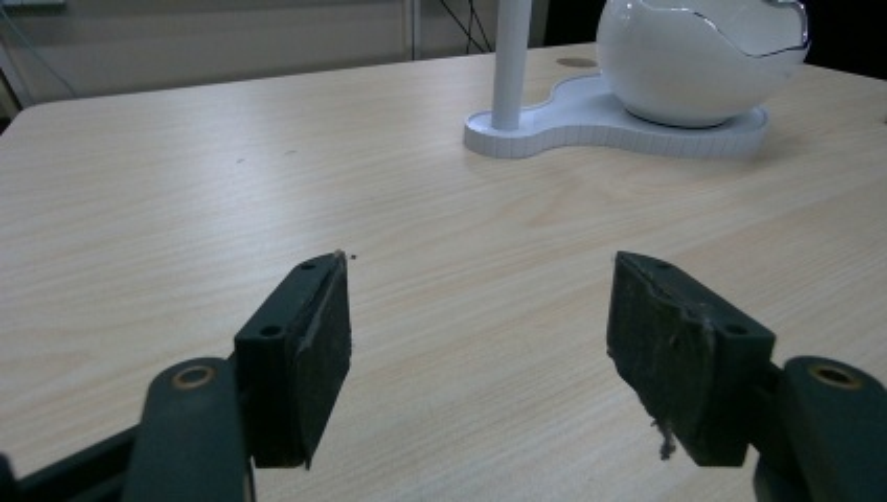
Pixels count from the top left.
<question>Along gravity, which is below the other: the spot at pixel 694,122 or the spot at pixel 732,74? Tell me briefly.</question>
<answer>The spot at pixel 694,122 is lower.</answer>
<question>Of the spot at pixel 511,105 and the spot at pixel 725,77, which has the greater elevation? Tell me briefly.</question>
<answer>It's the spot at pixel 725,77.</answer>
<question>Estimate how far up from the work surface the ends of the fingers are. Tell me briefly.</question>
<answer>The tips are 5.8 centimetres up.</answer>
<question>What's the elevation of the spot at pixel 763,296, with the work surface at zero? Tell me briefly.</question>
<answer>Its height is 0.0 centimetres.</answer>
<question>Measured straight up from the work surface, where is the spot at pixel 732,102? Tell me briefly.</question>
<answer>It's 4.0 centimetres up.</answer>
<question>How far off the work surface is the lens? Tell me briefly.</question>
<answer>It's 13.0 centimetres up.</answer>
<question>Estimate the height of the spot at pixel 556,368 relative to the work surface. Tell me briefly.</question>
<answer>It's 0.0 centimetres up.</answer>
